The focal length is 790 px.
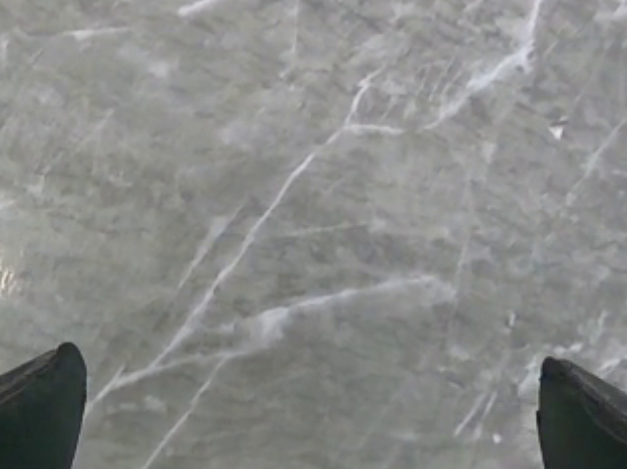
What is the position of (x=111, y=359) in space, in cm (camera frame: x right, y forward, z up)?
(-7.3, 28.8, -4.6)

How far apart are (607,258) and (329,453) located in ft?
0.604

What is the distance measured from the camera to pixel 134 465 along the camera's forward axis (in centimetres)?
28.4

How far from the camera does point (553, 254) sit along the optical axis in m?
0.386

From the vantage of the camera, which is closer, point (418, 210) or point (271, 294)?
point (271, 294)

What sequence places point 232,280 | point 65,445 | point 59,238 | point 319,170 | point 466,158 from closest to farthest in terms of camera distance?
point 65,445, point 59,238, point 232,280, point 319,170, point 466,158

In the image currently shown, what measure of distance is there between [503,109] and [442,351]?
125mm

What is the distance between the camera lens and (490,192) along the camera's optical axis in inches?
14.79

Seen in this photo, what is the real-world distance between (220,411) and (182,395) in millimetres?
16

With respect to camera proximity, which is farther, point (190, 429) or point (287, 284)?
point (287, 284)

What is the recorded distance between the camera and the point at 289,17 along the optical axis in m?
0.345

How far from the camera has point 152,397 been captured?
292 millimetres

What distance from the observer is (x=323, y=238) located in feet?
1.095

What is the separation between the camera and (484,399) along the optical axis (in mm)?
353

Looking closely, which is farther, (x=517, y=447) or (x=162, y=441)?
(x=517, y=447)

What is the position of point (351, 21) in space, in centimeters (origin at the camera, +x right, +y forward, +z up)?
(1.7, 35.9, 9.5)

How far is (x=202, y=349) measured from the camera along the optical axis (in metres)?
0.303

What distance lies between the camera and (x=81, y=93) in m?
0.301

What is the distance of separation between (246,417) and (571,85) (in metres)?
0.243

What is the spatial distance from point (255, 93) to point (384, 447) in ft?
0.517

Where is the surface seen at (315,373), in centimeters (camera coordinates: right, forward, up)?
(0.1, 32.1, -5.7)

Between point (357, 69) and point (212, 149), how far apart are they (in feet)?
0.264

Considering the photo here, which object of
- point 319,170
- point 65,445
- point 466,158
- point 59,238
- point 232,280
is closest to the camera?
point 65,445
